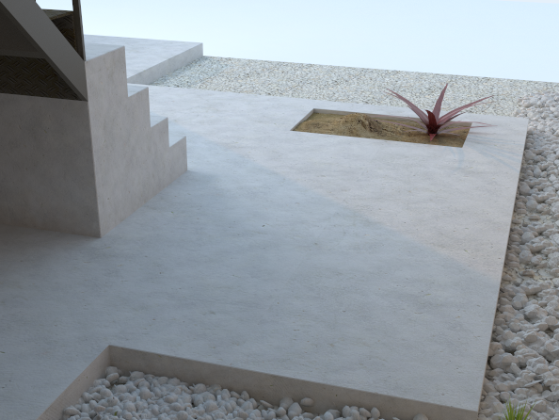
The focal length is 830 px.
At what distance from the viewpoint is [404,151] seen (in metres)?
4.70

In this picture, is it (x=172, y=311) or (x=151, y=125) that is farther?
(x=151, y=125)

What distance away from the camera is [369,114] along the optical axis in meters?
5.44

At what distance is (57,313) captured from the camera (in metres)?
2.90

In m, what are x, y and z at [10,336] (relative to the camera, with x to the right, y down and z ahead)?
(-0.90, 0.42, 2.74)

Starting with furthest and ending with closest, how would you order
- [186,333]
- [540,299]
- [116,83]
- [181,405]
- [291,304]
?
[116,83]
[540,299]
[291,304]
[186,333]
[181,405]

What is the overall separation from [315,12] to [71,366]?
486 inches

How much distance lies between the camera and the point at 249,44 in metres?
11.6

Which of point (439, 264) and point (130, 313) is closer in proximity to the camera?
point (130, 313)

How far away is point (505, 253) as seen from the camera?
3.56 metres

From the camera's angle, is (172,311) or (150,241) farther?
(150,241)

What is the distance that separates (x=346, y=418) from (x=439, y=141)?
111 inches

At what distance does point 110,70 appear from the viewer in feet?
11.3

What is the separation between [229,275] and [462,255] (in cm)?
96

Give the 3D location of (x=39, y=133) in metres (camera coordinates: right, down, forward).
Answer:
(-0.97, -0.31, 3.42)

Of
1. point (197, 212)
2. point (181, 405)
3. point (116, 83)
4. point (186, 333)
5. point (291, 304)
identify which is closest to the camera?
point (181, 405)

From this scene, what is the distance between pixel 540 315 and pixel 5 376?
75.1 inches

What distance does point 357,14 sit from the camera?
556 inches

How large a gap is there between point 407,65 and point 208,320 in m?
8.11

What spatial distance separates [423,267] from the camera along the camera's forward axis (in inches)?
129

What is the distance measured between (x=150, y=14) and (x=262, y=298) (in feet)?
38.0

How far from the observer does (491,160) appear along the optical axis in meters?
4.56

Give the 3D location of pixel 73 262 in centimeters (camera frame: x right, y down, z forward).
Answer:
(-82, 21, 329)
